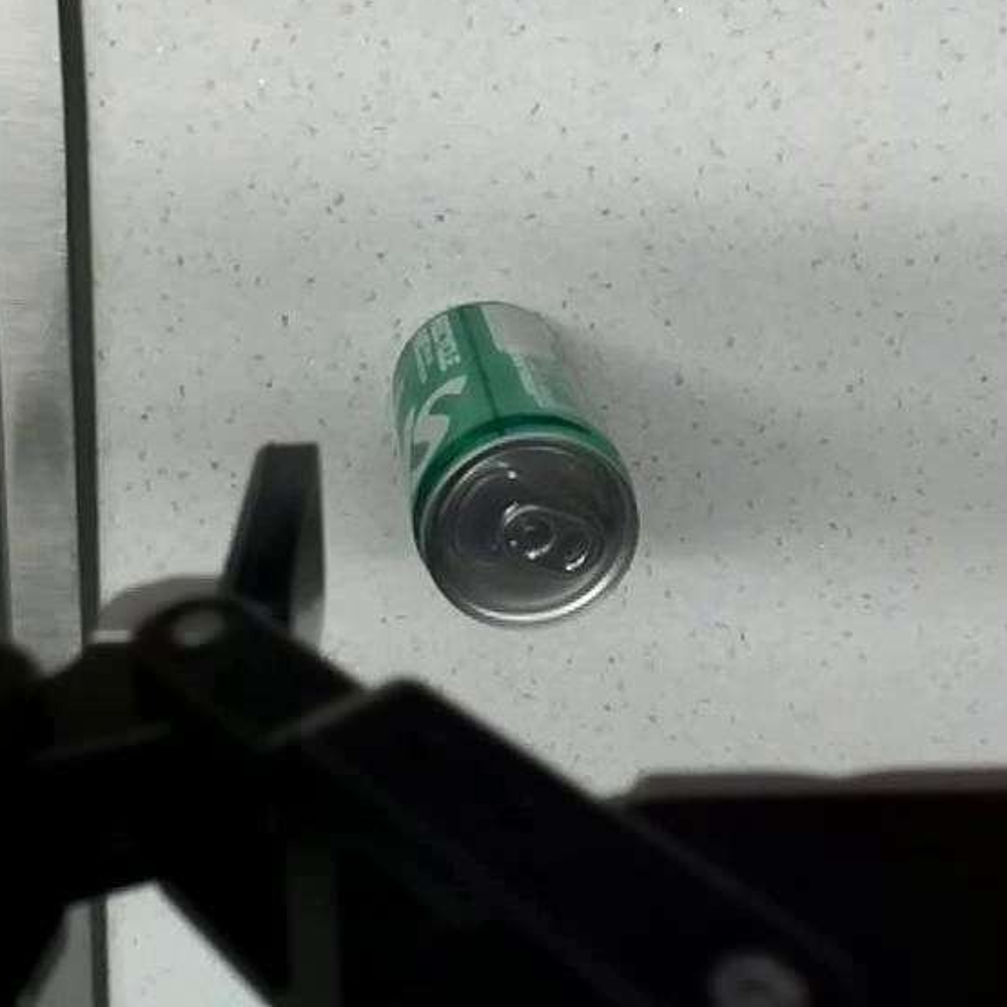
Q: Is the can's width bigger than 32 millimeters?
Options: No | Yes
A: Yes
